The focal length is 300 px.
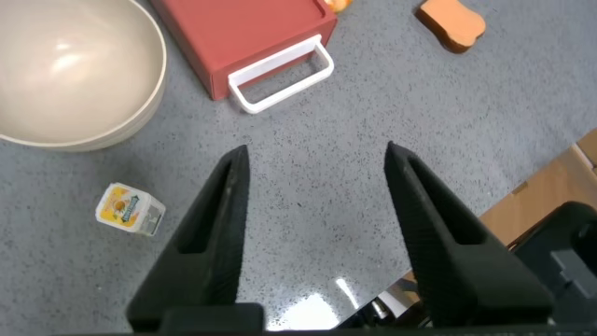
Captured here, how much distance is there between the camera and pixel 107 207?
0.294 meters

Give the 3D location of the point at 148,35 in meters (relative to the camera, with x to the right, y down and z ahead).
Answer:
(-0.170, -0.155, 0.354)

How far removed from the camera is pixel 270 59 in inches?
15.83

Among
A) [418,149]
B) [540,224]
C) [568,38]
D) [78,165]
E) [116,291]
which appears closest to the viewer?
[116,291]

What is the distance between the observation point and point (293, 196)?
414mm

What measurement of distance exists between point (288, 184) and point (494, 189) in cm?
33.6

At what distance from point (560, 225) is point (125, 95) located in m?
0.713

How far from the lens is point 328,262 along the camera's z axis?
1.310 feet

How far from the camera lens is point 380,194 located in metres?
0.439

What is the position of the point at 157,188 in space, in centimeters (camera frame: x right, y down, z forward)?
(-17.3, 2.7, 38.3)

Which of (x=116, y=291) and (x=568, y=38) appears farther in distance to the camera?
(x=568, y=38)

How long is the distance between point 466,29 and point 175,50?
498mm

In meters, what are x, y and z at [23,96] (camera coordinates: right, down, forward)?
(-0.310, -0.081, 0.344)

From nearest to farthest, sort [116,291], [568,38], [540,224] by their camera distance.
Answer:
[116,291]
[540,224]
[568,38]

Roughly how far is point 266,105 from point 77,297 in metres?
0.313

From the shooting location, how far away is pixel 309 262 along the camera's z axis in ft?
1.293

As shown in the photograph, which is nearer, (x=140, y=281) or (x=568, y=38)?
(x=140, y=281)

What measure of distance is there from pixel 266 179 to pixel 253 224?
0.063m

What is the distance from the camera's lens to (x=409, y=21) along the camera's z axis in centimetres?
54.2

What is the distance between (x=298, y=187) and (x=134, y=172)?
213 millimetres

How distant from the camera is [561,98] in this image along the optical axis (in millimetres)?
565

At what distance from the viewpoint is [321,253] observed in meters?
0.401

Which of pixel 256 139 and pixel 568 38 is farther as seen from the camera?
pixel 568 38
